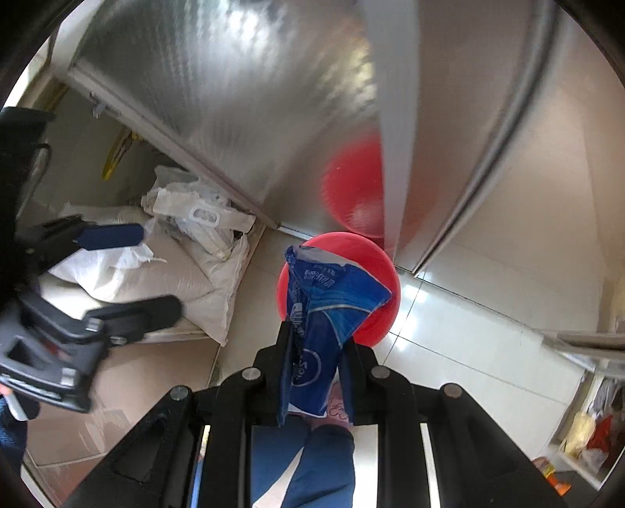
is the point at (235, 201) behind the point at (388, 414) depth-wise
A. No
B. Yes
B.
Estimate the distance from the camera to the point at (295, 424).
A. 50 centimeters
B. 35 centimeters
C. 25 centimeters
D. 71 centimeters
A.
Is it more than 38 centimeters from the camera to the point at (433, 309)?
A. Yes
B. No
A.
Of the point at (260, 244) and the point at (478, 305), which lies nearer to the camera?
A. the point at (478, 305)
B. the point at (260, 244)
A.
